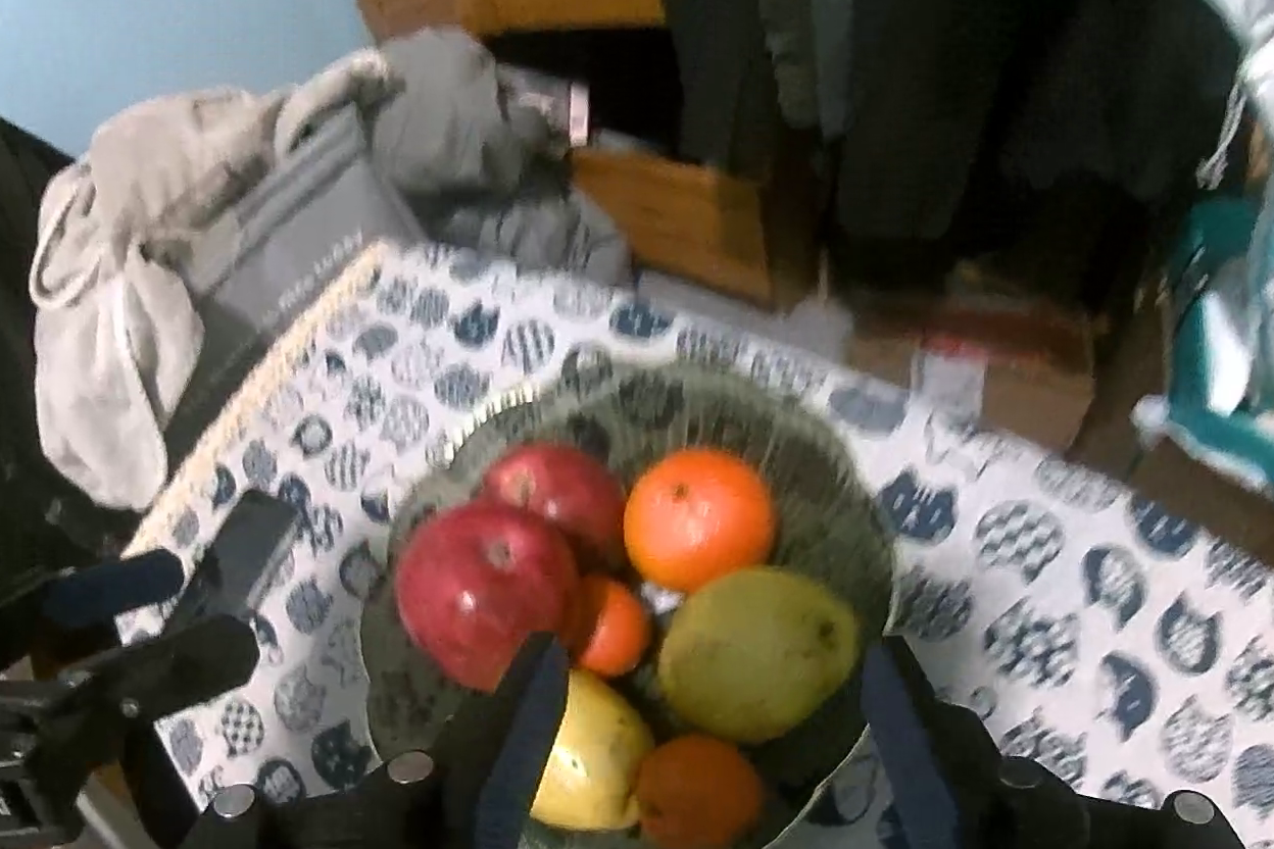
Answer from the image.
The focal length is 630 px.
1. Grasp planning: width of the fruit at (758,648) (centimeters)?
~7.0 cm
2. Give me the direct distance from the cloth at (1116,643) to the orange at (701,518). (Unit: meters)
~0.191 m
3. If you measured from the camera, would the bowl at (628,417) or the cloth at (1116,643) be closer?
the cloth
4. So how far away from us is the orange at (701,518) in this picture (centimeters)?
~25.6 cm
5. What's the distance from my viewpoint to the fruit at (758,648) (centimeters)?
~21.0 cm
